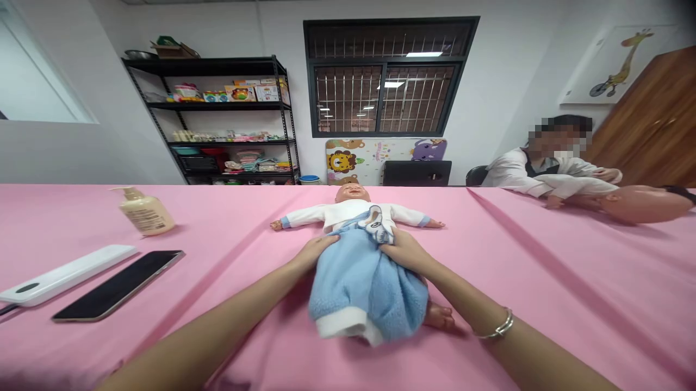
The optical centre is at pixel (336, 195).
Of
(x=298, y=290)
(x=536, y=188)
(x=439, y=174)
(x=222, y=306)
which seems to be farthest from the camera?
(x=439, y=174)

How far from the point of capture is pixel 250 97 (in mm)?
1801

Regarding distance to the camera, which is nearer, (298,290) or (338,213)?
(298,290)

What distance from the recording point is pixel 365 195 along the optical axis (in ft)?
1.742

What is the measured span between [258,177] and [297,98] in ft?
4.567

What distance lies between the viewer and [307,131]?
2154 mm

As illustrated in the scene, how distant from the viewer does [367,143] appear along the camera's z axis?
2271 mm

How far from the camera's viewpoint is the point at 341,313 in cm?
17.9

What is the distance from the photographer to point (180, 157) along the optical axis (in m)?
2.314

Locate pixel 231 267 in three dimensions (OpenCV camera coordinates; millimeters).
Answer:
(-214, 194, 352)

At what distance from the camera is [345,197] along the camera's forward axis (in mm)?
526

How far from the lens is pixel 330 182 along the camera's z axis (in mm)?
2401

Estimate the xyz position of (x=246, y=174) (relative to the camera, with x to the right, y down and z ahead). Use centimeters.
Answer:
(-124.2, -38.4, 239.6)

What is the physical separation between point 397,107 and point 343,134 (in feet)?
2.935

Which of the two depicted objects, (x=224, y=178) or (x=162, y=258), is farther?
(x=224, y=178)

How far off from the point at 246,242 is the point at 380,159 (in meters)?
2.232

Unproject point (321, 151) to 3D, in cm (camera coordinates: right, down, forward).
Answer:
(-19.2, -75.5, 225.1)

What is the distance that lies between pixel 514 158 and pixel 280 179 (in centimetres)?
224.4

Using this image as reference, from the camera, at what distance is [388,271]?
0.261m

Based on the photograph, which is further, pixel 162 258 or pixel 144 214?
pixel 144 214

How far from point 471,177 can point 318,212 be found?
4.262 feet

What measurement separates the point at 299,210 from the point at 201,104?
8.118 ft

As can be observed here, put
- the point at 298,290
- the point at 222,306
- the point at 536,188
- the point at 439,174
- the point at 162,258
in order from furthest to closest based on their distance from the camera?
the point at 439,174
the point at 536,188
the point at 162,258
the point at 298,290
the point at 222,306
